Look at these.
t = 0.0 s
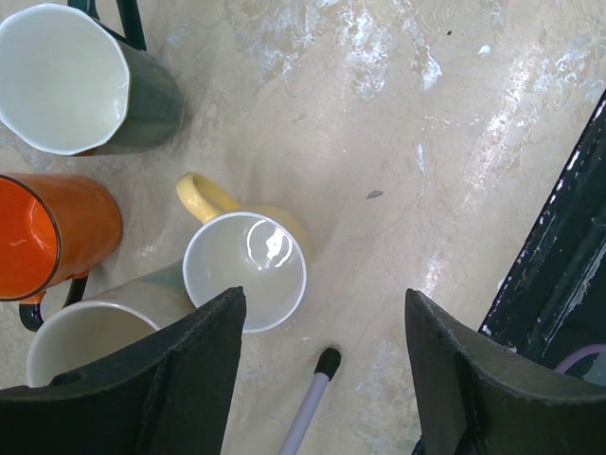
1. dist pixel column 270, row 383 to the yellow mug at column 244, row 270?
11 cm
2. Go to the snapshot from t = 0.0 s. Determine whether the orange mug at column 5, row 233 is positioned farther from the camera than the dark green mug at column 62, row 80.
yes
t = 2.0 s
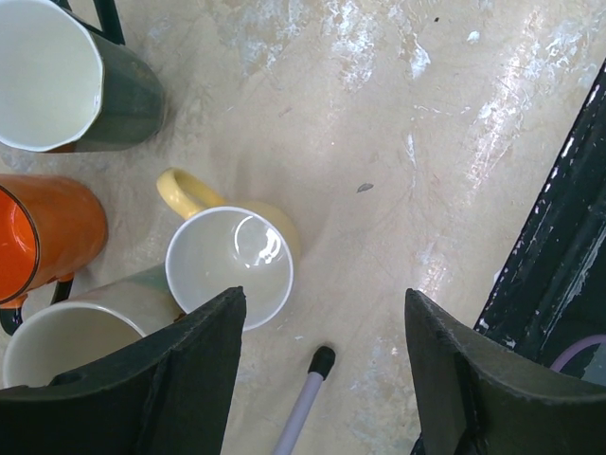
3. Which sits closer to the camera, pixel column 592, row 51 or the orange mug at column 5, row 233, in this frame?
pixel column 592, row 51
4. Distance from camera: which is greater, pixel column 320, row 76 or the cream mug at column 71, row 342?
pixel column 320, row 76
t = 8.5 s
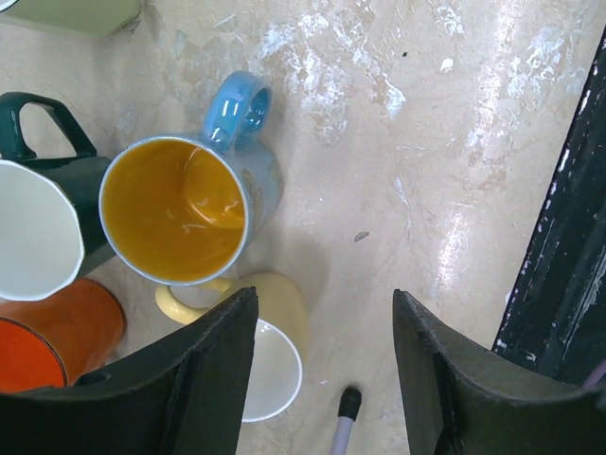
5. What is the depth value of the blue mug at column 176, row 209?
31 cm
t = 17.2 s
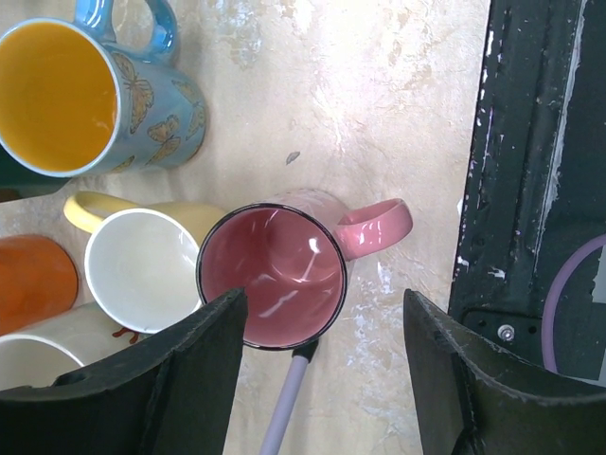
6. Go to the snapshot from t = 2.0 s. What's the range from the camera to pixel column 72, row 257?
33 cm
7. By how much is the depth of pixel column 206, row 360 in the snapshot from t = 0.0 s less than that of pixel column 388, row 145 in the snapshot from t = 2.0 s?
23 cm
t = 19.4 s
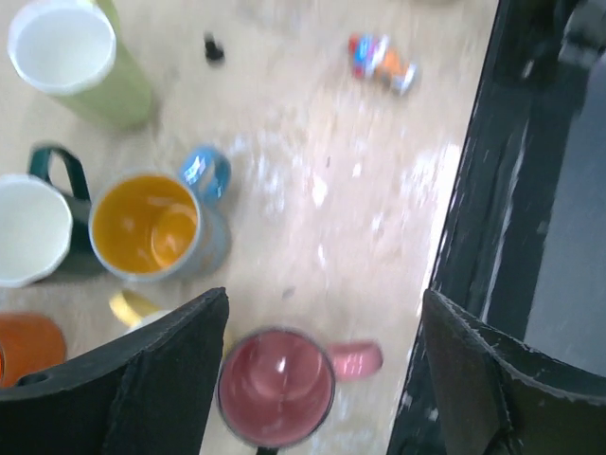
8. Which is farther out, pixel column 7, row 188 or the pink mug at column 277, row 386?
the pink mug at column 277, row 386
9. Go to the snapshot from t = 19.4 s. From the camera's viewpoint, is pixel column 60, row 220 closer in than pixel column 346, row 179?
yes
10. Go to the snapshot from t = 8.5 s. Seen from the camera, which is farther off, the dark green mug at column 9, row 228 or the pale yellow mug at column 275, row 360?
the pale yellow mug
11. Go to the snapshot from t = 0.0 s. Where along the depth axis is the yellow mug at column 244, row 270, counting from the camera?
37 cm
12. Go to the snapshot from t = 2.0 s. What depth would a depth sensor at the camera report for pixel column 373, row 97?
33 cm
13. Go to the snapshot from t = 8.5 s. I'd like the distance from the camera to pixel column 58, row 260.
25 cm
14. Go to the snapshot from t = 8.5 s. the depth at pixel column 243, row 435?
41 cm
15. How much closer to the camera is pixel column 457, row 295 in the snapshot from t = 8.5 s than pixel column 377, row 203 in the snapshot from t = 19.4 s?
9 cm
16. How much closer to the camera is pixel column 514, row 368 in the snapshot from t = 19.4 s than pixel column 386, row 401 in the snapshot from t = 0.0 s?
31 cm
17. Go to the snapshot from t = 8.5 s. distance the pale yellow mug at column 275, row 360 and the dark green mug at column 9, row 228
19 cm
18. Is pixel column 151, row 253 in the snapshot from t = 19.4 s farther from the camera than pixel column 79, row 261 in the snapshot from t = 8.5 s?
yes
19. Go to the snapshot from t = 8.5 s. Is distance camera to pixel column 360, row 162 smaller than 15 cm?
no
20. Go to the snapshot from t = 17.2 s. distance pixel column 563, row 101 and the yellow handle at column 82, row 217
34 cm
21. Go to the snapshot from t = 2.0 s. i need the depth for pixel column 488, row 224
34 cm
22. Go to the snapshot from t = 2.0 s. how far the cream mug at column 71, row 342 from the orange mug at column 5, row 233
15 cm
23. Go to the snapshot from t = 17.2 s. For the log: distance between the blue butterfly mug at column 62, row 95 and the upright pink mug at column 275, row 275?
19 cm
